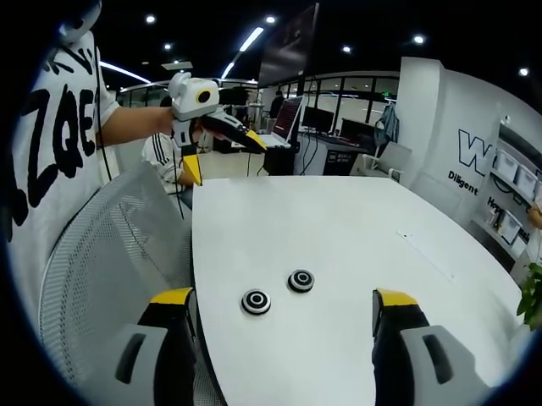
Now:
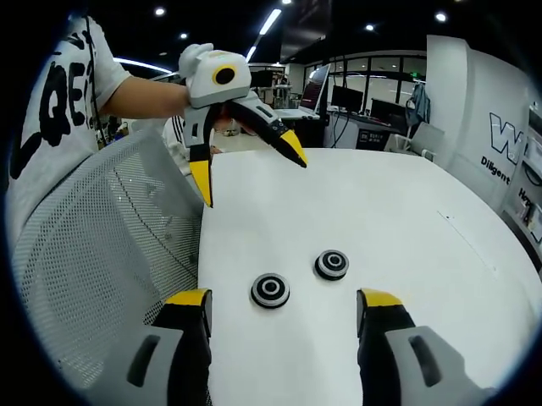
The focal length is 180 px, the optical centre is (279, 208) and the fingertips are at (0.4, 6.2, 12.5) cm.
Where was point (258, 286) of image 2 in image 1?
[247, 298]
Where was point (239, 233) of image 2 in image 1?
[224, 255]
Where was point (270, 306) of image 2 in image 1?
[257, 313]
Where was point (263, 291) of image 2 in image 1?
[251, 301]
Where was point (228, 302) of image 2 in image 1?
[222, 309]
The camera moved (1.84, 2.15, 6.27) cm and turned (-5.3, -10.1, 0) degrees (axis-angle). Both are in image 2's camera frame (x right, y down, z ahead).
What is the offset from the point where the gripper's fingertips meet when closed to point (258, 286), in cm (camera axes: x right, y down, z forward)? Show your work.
Match in image 1: (247, 298)
Lens distortion: too large to triangulate
Depth by eye ~ 18.5 cm
Right of the camera ~ -2.3 cm
Down from the camera ~ 8.7 cm
Offset = (right, down, depth) - fingertips = (-2.3, 8.7, 18.5) - (0.4, 6.2, 12.5) = (-2.7, 2.5, 6.0) cm
Between the fingers? no
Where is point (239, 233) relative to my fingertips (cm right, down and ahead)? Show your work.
Match in image 1: (224, 255)
Lens distortion: too large to triangulate
Depth by eye ~ 27.6 cm
Right of the camera ~ -6.4 cm
Down from the camera ~ 4.0 cm
Offset = (right, down, depth) - fingertips = (-6.4, 4.0, 27.6) - (0.4, 6.2, 12.5) = (-6.8, -2.2, 15.1) cm
Between the fingers? no
